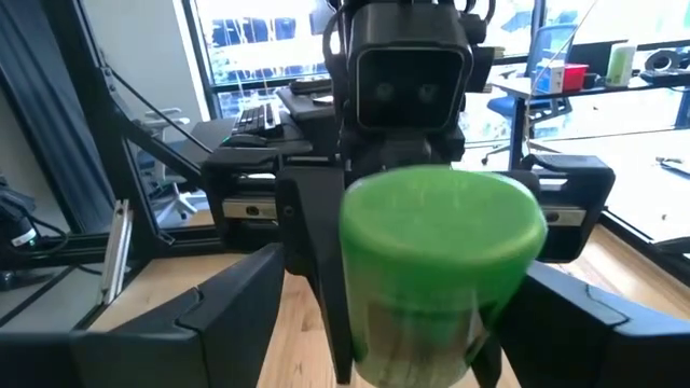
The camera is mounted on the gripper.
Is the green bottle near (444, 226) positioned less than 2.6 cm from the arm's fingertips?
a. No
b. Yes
a.
